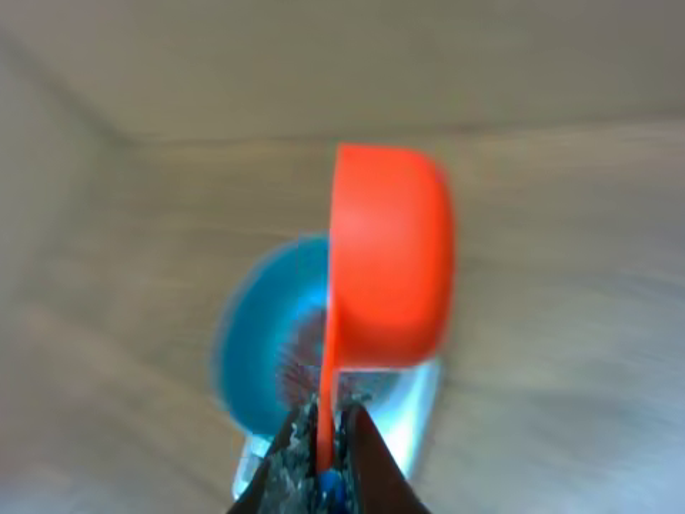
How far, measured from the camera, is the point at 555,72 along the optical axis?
1.311 feet

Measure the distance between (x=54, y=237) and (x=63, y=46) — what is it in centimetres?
38.6

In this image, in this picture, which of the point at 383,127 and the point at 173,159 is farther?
the point at 173,159

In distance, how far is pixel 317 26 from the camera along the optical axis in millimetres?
460

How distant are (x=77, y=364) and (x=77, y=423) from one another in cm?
10.1

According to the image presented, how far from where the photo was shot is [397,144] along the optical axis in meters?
0.555

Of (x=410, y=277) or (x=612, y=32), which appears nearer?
(x=410, y=277)

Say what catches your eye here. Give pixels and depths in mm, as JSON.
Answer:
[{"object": "scoop", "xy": [386, 250], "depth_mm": 95}]

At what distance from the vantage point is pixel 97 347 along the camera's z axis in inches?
26.98

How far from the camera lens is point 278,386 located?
0.413 meters

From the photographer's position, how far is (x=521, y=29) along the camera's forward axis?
1.232 ft

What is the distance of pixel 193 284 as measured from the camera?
2.089ft

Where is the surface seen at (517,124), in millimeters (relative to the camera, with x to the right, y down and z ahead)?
(179, -135, 473)

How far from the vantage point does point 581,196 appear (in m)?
0.403

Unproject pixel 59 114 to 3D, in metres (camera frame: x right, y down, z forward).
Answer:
(-0.548, -0.275, 0.886)

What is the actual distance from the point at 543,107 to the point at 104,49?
0.600 m

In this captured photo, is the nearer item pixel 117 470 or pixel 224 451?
pixel 224 451

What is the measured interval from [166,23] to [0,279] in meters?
0.627
